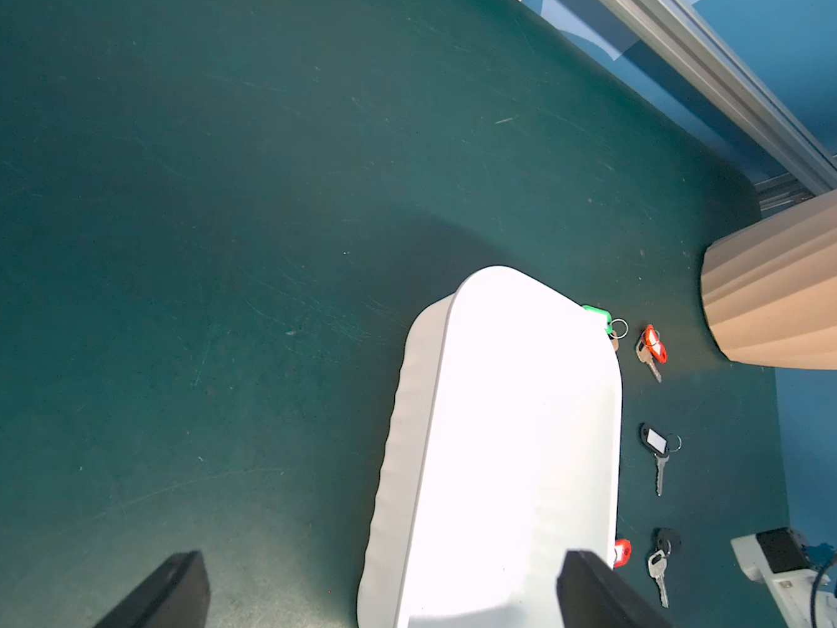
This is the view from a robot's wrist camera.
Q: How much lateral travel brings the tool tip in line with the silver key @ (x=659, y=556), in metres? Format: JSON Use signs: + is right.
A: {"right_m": 0.262}
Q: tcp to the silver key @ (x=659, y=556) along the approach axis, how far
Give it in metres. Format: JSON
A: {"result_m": 0.193}
